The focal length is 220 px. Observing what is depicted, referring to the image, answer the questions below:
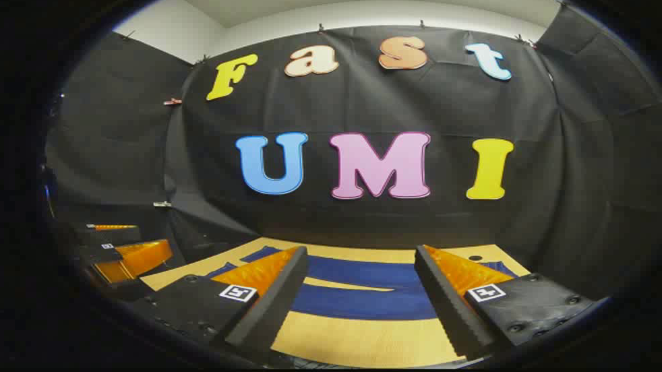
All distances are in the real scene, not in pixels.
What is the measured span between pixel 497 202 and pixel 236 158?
3.651 feet

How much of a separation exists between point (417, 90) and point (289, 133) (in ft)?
1.727

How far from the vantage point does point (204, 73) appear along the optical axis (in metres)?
0.885

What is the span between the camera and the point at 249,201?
0.915 meters

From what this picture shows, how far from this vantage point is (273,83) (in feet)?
2.613

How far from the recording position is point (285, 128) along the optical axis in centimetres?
81.5

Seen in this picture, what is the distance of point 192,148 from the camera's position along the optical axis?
3.196 feet

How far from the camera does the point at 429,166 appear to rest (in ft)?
2.276

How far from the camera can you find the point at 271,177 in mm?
862

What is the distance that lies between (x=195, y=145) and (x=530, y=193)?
62.92 inches

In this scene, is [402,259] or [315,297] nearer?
[315,297]

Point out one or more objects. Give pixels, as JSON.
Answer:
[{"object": "jeans", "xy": [367, 302]}, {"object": "table", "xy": [360, 342]}]

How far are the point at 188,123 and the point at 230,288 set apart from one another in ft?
4.092

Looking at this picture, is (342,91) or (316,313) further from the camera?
(342,91)

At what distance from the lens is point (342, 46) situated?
0.701 meters

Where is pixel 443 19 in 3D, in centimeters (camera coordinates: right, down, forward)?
(51.3, -91.7, 61.3)

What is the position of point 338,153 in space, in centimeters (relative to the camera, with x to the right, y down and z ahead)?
(2.5, -13.3, 77.6)
